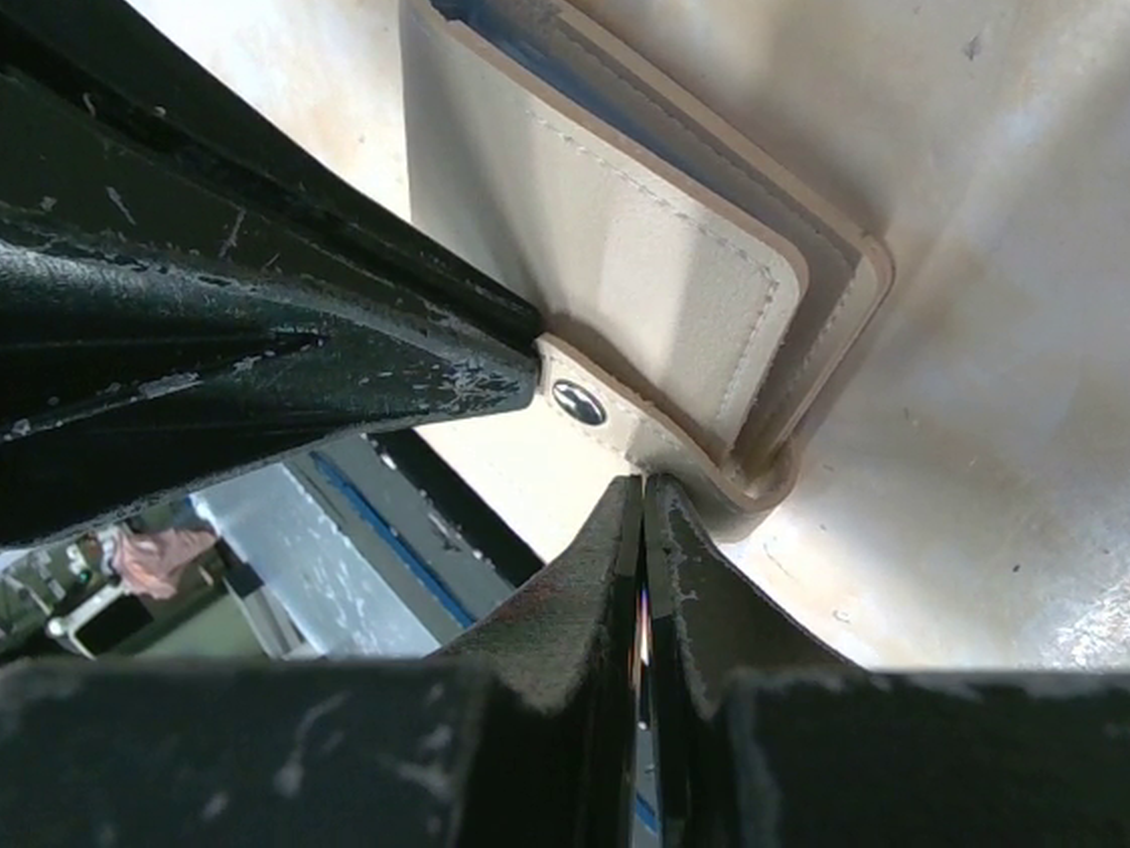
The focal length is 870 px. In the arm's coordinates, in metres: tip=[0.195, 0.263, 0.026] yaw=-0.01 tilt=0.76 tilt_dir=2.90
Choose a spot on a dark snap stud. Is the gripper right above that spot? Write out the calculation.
Dark snap stud: at (579, 403)
Where the gripper would land: (703, 444)
Error right in the picture ≈ -0.011 m
Error up in the picture ≈ 0.016 m
Picture right, in the arm's axes = (cos(yaw), sin(yaw)) = (cos(-0.01), sin(-0.01)) = (1.000, -0.010)
Picture up, in the arm's axes = (-sin(yaw), cos(yaw)) = (0.010, 1.000)
Move = error right × picture right + error up × picture up = -0.011 × (1.000, -0.010) + 0.016 × (0.010, 1.000) = (-0.011, 0.016) m
Goal = tip + move = (0.195, 0.263) + (-0.011, 0.016) = (0.184, 0.279) m
Length of the move = √((-0.011)² + 0.016²) = 0.019 m
Lined up (within 0.02 m)? 0.019 < 0.02, so yes
